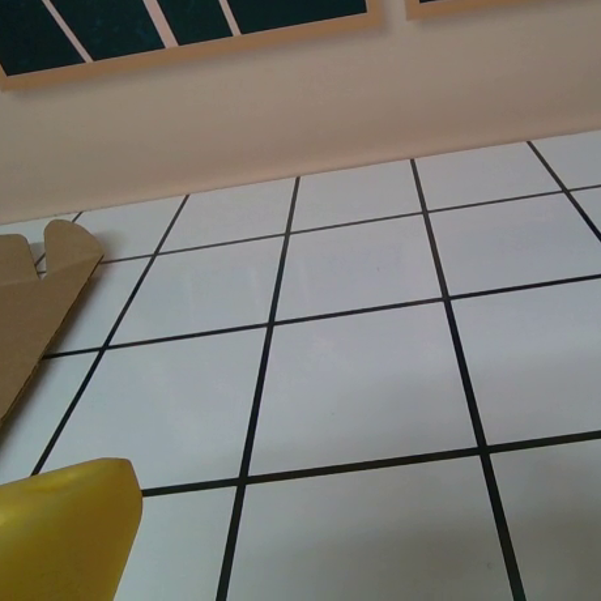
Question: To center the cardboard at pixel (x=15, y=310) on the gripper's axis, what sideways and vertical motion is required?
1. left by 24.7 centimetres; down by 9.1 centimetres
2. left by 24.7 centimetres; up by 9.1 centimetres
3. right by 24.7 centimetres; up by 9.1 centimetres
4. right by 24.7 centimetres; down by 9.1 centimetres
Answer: 1. left by 24.7 centimetres; down by 9.1 centimetres

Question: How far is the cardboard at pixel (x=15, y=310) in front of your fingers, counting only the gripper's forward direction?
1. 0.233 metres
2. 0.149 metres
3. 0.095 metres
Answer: 1. 0.233 metres

